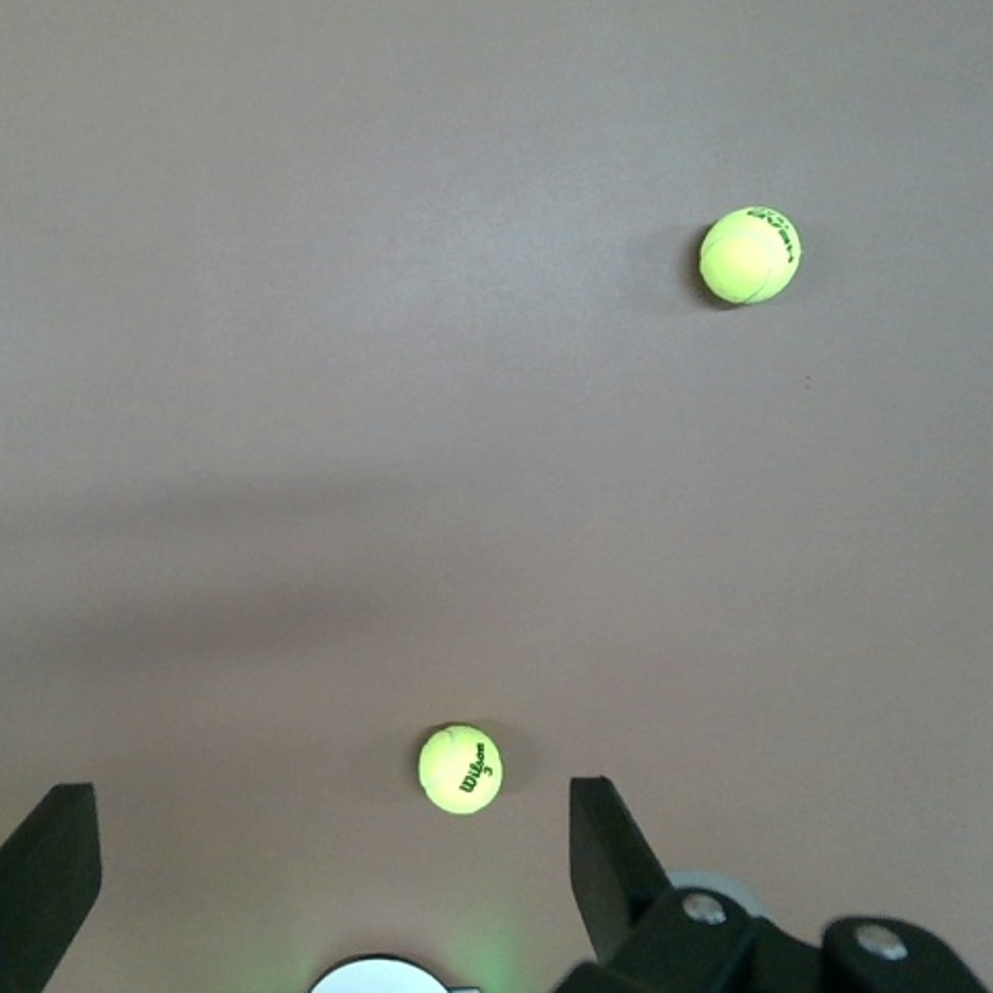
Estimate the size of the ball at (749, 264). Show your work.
Actual size ≈ 6.6 cm
Opposite edges: (749, 207), (749, 303)
Apparent size = 303 - 207 = 96 px
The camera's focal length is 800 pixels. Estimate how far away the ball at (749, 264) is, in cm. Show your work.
Distance from the camera = focal length × actual size / apparent size = 800 × 6.6 / 96 = 55.0 cm
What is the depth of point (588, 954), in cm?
72.5
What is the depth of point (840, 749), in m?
0.684
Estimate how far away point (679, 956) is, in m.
0.096
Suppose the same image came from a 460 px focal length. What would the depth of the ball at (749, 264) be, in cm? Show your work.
Distance from the camera = focal length × actual size / apparent size = 460 × 6.6 / 96 = 31.6 cm
